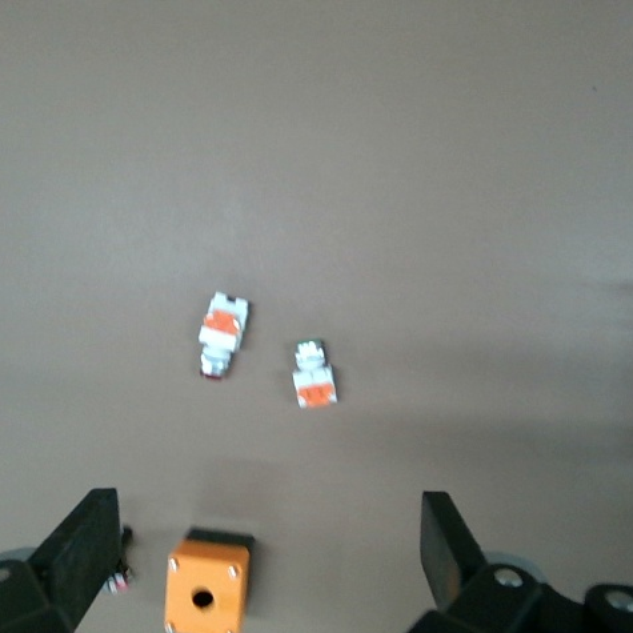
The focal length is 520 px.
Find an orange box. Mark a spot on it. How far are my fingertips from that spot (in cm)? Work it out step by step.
Where the fingertips would meet: at (270, 520), depth ≈ 16.4 cm
Orange box: at (208, 572), depth ≈ 48.3 cm
Ahead = object depth - fingertip depth = 48.3 - 16.4 = 31.9 cm
Right of the fingertips ≈ -7.8 cm
Down from the fingertips ≈ 17.0 cm
Total distance = sqrt(ahead^2 + right^2 + down^2) = sqrt(31.9^2 + (-7.8)^2 + 17.0^2) = 37.0 cm
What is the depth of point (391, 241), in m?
0.510
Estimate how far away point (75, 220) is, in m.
0.538
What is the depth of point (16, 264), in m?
0.547
